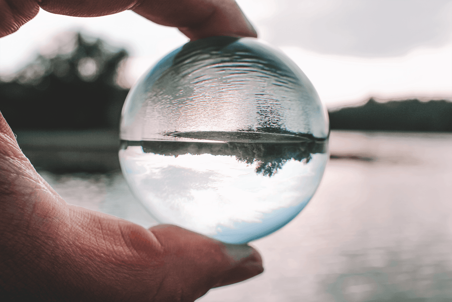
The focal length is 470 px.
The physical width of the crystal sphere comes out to 8.0 centimetres.
